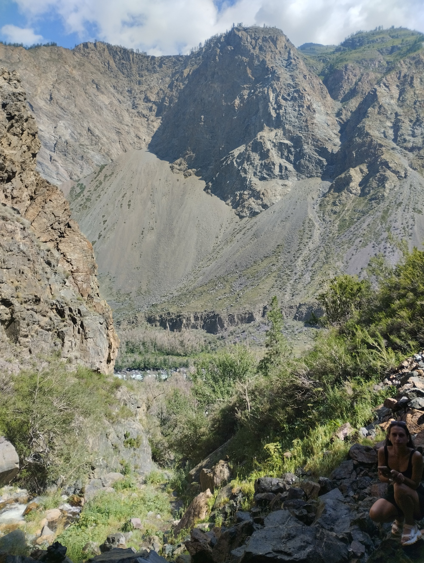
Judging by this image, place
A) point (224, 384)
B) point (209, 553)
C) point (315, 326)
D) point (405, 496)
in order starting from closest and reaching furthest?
point (405, 496)
point (209, 553)
point (224, 384)
point (315, 326)

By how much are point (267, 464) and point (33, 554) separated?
463 cm

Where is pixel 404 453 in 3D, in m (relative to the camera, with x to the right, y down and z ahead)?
(2.20, 1.96, 3.74)

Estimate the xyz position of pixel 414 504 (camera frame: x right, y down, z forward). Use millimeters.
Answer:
(2201, 2425, 3572)

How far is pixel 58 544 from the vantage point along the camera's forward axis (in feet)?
14.9

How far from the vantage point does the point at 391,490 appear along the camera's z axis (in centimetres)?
404

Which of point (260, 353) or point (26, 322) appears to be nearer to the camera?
point (26, 322)

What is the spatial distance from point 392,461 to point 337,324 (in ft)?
46.6

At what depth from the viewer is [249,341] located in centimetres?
6912

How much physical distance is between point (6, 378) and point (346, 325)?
42.8 ft

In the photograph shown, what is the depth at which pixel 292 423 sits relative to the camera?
27.5 feet

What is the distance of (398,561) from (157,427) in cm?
2499

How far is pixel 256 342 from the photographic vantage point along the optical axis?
7138cm

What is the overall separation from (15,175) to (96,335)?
10357mm

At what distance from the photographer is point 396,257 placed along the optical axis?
7431 cm

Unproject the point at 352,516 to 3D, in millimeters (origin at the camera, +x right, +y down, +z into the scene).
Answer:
(1721, 2882, 4031)

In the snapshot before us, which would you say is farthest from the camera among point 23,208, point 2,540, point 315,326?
point 315,326

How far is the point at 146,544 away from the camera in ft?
25.0

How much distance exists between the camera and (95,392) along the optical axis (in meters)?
16.1

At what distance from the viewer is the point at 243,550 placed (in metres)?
3.98

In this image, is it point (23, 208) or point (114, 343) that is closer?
point (23, 208)

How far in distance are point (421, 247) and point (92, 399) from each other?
70.7 meters

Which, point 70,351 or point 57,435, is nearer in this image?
point 57,435
